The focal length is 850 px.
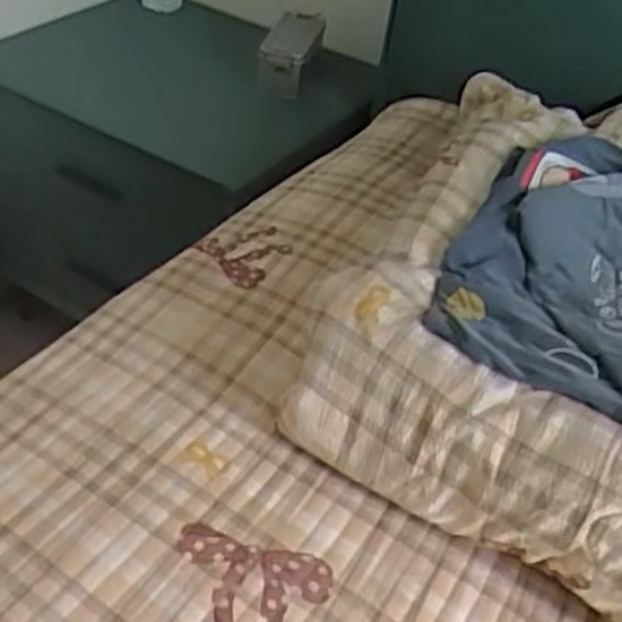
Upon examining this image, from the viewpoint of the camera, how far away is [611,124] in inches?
30.40

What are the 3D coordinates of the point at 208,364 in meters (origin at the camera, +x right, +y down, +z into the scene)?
(-0.081, 0.042, 0.670)

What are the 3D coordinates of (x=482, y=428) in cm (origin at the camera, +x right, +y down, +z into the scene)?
(10.2, 7.0, 52.1)

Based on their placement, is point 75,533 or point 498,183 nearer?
point 75,533

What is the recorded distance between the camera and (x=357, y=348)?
56.3 centimetres

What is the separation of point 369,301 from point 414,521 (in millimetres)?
149

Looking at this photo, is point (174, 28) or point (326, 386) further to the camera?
point (174, 28)

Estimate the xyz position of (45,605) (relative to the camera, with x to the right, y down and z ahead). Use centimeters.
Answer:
(-15.4, 17.1, 48.6)

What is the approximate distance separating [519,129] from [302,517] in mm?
380

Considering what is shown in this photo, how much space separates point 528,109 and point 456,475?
1.235 feet

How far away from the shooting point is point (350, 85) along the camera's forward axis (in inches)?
45.50

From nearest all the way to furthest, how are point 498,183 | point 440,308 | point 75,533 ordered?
point 75,533 < point 440,308 < point 498,183

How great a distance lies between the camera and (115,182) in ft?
3.477

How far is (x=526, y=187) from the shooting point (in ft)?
2.177

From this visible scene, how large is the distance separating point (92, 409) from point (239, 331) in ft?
0.466

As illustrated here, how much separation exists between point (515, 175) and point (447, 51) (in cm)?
85.4

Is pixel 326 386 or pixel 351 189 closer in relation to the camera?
pixel 326 386

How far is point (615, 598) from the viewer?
0.501m

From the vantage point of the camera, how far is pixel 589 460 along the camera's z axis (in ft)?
1.653

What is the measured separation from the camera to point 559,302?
62.9 cm

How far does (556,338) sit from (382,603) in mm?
207

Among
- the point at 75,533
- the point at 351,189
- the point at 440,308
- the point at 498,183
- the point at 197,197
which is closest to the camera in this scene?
the point at 75,533

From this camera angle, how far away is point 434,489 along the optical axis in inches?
21.28
